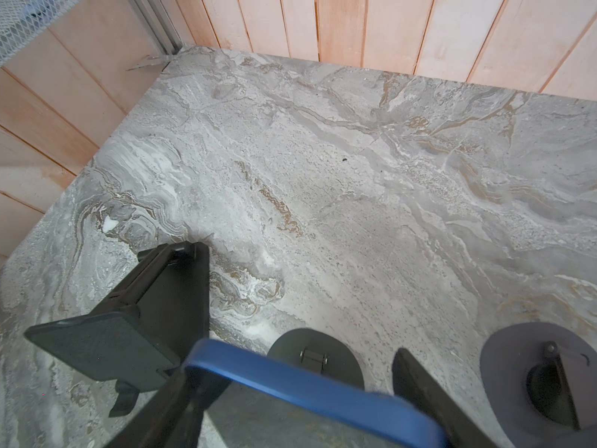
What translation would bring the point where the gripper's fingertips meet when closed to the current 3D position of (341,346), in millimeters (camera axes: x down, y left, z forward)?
(39, -31, 100)

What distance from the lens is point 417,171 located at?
0.838 feet

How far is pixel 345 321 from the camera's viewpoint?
0.213 metres

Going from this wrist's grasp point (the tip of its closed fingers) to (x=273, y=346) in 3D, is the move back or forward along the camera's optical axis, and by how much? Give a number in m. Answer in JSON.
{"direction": "forward", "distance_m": 0.106}

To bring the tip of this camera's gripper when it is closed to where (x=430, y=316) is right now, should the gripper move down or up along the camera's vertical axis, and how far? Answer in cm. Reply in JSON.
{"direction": "down", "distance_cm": 2.1}

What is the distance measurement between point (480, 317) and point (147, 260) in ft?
0.929

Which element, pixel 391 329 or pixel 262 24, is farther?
pixel 262 24

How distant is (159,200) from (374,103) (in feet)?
0.919

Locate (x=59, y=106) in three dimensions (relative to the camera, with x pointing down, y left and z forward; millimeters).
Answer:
(-157, 342, 362)

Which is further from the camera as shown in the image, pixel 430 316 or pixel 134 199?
pixel 134 199

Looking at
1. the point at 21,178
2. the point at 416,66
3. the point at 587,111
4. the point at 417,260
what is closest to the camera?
the point at 417,260

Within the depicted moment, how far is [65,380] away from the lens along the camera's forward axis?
0.236 metres

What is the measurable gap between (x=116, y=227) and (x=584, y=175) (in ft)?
1.578

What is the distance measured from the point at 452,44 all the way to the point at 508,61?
63 millimetres

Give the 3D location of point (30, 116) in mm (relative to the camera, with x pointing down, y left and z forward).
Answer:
(-135, 360, 340)

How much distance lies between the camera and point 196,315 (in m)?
0.226

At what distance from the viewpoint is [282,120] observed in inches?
12.46

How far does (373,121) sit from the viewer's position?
291mm

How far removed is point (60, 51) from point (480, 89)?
1.788 feet

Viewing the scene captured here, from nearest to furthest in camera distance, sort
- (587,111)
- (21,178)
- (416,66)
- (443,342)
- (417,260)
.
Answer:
1. (443,342)
2. (417,260)
3. (587,111)
4. (416,66)
5. (21,178)

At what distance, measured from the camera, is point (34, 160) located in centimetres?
35.7

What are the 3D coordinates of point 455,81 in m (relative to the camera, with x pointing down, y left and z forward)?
(-0.166, -0.197, 0.307)

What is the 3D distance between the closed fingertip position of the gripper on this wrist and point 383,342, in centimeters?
13.1

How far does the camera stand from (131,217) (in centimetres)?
29.7

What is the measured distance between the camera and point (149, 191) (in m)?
0.309

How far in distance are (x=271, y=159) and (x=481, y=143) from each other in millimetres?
226

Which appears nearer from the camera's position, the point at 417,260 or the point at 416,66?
the point at 417,260
